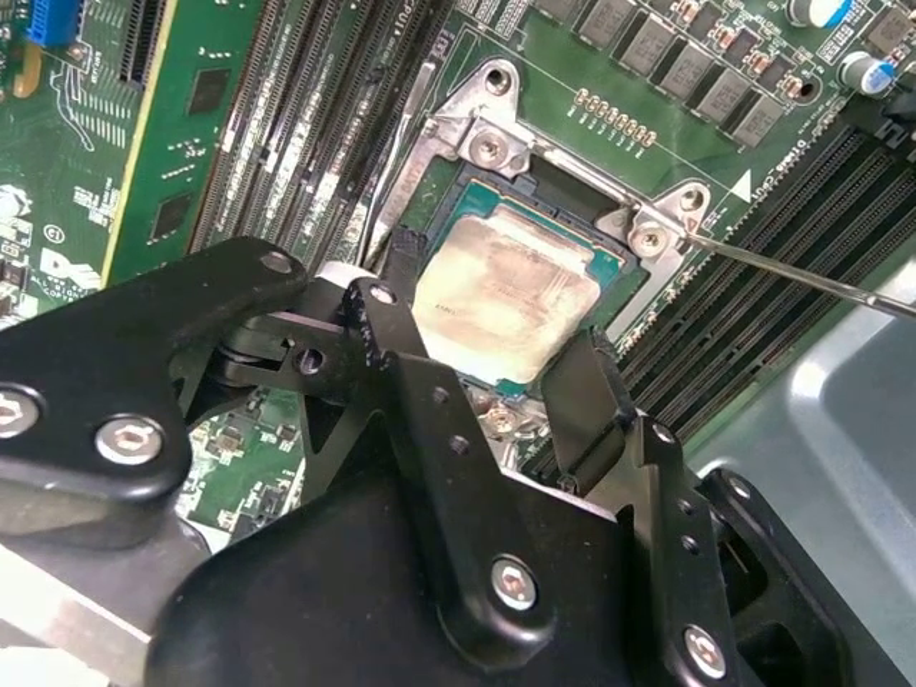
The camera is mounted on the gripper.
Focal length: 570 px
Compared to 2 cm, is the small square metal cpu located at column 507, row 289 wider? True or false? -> true
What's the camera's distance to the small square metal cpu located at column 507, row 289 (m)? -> 0.146 m
